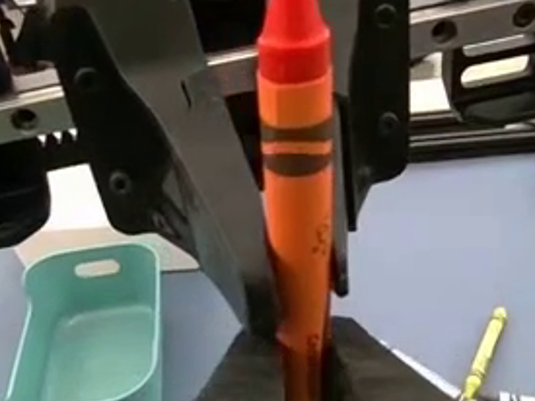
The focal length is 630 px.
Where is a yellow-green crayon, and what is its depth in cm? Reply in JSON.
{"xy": [497, 324], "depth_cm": 44.3}
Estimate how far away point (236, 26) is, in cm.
14.6
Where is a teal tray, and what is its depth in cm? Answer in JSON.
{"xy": [63, 384], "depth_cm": 45.2}
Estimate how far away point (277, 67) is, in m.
0.073
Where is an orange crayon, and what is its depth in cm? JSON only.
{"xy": [292, 43], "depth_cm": 7.2}
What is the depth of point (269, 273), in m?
0.091
